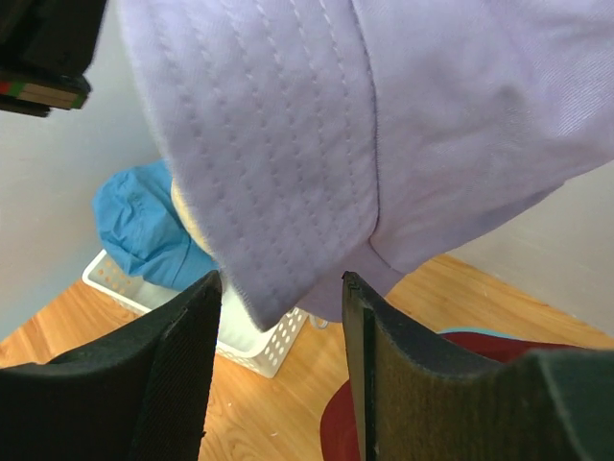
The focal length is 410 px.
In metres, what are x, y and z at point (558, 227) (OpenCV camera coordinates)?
(0.225, -0.003, 0.370)

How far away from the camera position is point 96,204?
581 millimetres

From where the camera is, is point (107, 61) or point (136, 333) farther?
point (107, 61)

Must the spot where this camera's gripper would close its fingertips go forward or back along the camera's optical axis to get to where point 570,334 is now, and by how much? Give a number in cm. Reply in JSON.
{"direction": "forward", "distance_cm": 27.7}

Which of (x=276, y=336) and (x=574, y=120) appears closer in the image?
(x=574, y=120)

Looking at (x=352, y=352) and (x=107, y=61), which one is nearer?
(x=352, y=352)

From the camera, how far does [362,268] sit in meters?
0.158

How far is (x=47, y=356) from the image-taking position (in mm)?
573

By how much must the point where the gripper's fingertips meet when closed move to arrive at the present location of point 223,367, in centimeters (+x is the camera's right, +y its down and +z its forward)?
(-9.3, 14.7, 34.8)

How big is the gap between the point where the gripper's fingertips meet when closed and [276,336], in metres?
0.314

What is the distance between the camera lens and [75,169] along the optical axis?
621 millimetres

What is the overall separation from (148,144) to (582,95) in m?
0.670

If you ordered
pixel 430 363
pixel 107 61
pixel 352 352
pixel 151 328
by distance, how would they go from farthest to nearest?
1. pixel 107 61
2. pixel 352 352
3. pixel 151 328
4. pixel 430 363

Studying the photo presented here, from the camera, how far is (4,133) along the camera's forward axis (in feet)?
1.773

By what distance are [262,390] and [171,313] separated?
400mm

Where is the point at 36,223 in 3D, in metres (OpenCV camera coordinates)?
(-0.410, -0.011, 0.614)

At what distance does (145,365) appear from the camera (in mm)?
73

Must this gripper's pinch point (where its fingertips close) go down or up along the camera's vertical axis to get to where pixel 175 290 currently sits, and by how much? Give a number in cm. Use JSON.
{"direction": "down", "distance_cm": 6.6}

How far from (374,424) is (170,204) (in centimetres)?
55.1

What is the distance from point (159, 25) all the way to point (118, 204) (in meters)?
0.554

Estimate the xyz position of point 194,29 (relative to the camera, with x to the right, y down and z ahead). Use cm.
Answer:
(-2.2, -3.9, 7.9)

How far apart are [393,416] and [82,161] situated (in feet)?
2.215

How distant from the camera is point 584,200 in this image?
1.090ft

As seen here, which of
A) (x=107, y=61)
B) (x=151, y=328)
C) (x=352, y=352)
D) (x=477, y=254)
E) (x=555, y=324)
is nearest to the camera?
(x=151, y=328)

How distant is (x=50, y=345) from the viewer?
586 mm

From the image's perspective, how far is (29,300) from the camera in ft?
2.122

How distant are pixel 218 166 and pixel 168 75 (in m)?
0.021
